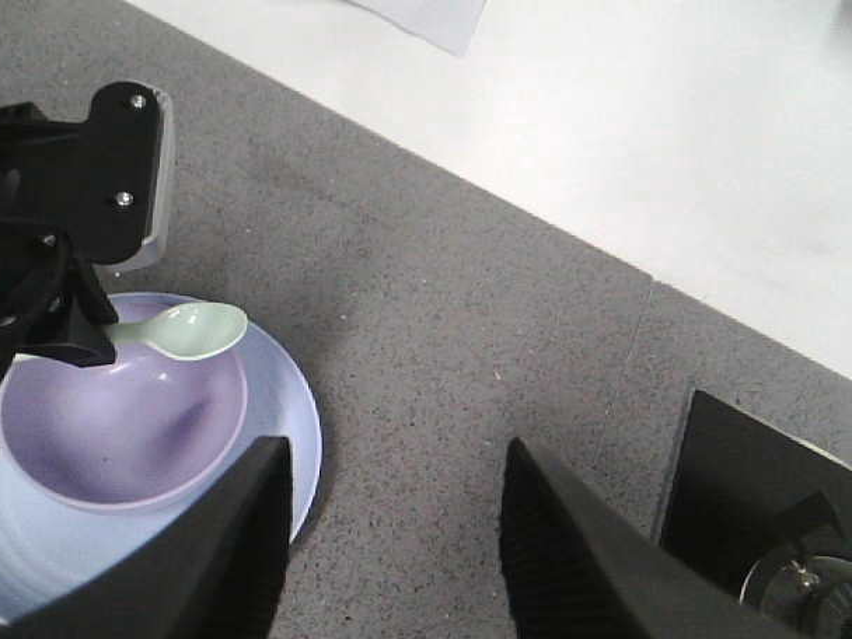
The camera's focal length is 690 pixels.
Q: Could you tell me the side and height adjustment to line the gripper up with the plate at (28, 547) in m?
A: left: 0.207, then down: 0.191
Q: Robot, how far forward along the gripper's axis is the plate at (28, 547) from your fingertips in m?
A: 0.217
